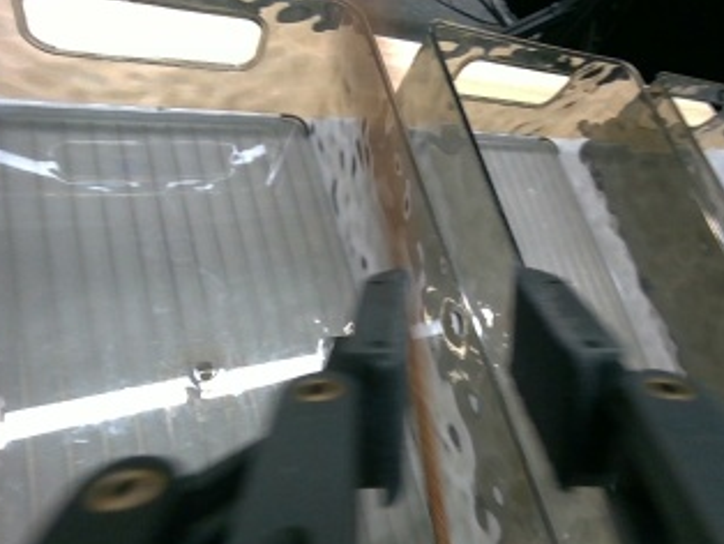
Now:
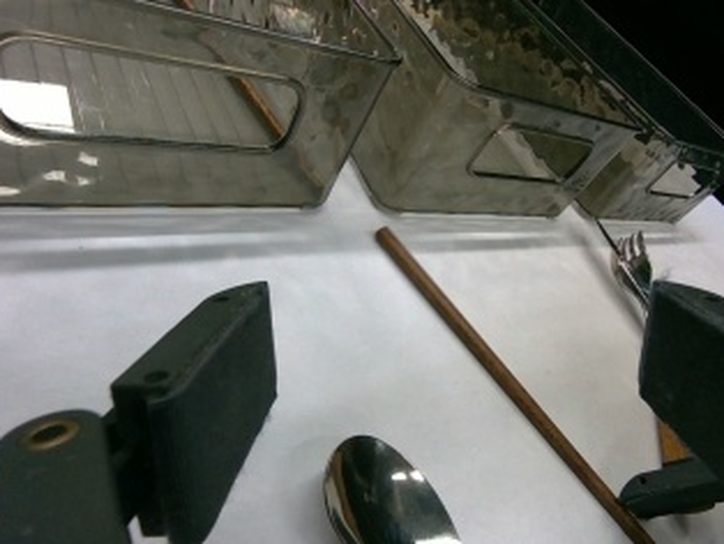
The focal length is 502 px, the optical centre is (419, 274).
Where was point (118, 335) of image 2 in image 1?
out of view
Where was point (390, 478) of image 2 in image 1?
out of view
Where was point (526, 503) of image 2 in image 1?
out of view
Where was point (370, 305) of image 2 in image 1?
out of view
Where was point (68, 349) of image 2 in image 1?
out of view
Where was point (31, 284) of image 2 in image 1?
out of view
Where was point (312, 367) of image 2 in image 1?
out of view
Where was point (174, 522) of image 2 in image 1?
on the gripper
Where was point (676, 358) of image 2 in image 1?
on the gripper
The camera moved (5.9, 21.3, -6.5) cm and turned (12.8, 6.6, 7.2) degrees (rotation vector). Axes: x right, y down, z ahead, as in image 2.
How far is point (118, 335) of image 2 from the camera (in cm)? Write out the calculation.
In image 1: out of view, so can't triangulate
Depth by eye ~ 14.7 cm
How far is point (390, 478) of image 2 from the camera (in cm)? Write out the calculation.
In image 1: out of view, so can't triangulate
Depth by eye ~ 14.1 cm
